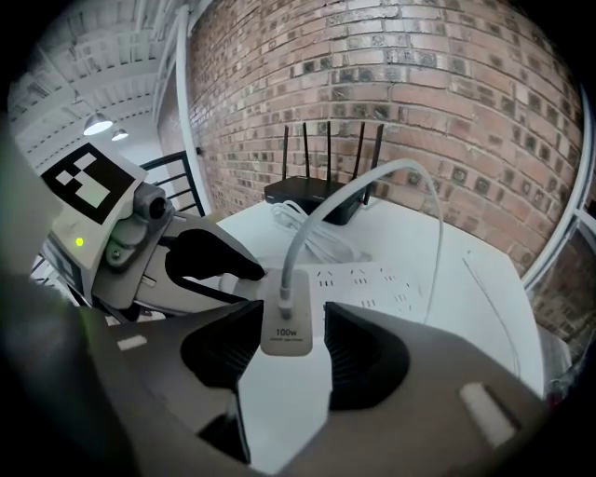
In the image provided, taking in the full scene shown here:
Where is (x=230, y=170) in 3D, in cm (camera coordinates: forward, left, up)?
(92.2, 49.1, 47.6)

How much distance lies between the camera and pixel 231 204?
3.845 feet

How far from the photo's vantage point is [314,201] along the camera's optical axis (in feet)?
0.983

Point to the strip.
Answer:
(386,285)

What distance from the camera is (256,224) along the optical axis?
0.313 metres

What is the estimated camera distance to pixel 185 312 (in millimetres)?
73

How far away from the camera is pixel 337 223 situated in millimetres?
293

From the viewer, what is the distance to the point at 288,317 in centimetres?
9.4

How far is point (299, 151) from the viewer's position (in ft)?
1.729

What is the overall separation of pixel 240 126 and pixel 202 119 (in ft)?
2.157

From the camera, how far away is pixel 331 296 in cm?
14.3

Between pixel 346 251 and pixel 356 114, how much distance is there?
426 millimetres

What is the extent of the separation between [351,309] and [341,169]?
0.492 metres

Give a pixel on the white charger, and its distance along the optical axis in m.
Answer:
[285, 326], 0.090 m

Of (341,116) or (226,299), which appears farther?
(341,116)

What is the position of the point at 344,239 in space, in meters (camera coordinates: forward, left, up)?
(0.221, -0.077, -0.009)

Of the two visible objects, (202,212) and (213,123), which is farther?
(202,212)

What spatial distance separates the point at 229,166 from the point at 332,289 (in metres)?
1.087

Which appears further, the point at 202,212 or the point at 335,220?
the point at 202,212
